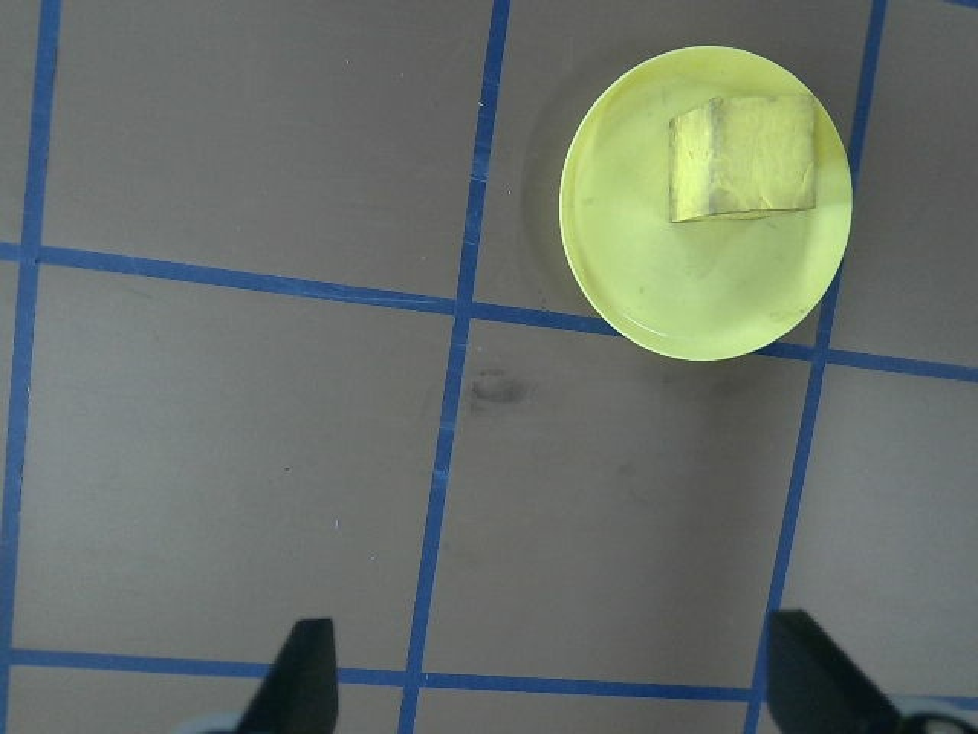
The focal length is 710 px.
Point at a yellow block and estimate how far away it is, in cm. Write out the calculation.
Pixel: (740, 155)
Endpoints: (667, 160), (815, 155)
Apparent size = sqrt((815 - 667)^2 + (160 - 155)^2) = 148 px
Physical size ≈ 8.3 cm
Depth = focal length * physical size / apparent size = 710 * 8.3 / 148 = 39.8 cm
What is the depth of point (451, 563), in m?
0.446
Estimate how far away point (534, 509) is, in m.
0.449
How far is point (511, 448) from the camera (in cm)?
44.2
